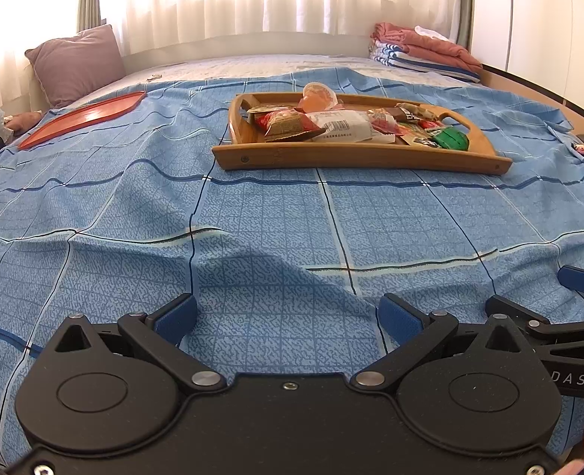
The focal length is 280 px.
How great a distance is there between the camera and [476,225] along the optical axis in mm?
209

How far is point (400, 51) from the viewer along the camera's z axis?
106.8cm

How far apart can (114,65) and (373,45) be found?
5.017 ft

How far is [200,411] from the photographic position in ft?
0.16

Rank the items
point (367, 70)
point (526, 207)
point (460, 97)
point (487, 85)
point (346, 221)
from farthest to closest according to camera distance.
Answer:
point (487, 85) → point (367, 70) → point (460, 97) → point (526, 207) → point (346, 221)

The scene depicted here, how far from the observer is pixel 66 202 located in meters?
0.23

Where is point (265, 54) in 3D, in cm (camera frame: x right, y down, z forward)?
(-15.2, -104.5, 136.0)

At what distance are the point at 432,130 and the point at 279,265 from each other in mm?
313

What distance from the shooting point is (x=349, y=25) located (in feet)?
4.08

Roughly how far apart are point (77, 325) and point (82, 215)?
18.9 centimetres

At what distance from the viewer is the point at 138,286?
0.15 metres

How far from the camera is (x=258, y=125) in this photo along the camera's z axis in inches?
12.97

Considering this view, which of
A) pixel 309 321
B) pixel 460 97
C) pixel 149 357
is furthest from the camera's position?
pixel 460 97

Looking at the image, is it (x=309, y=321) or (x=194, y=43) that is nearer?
(x=309, y=321)

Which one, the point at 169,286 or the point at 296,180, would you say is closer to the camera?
the point at 169,286

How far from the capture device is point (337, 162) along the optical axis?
0.28m

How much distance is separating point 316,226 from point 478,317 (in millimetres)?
130

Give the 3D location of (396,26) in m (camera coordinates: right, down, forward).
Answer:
(0.623, -1.238, 1.223)

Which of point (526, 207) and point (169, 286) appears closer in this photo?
point (169, 286)

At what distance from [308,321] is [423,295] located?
7.4cm

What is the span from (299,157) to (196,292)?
171mm

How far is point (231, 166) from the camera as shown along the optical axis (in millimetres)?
267

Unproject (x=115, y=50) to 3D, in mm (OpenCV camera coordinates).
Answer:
(-1028, -1079, 1112)
